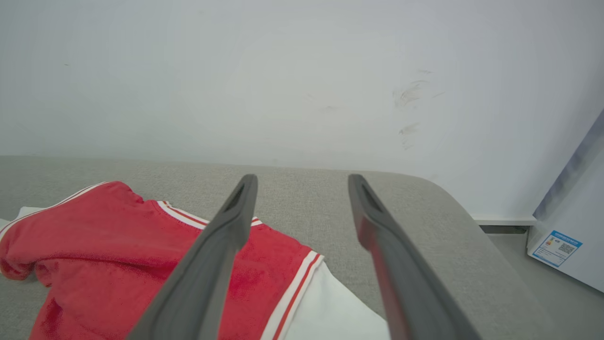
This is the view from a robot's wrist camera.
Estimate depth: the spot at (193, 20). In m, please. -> 0.478 m.
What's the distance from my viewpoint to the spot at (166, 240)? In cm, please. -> 24.7 cm.
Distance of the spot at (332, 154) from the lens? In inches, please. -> 24.8 in.
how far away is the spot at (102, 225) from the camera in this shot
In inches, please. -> 9.3 in.
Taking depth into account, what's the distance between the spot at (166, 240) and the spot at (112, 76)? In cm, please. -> 51.8 cm.
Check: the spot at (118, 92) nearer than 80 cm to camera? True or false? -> True.
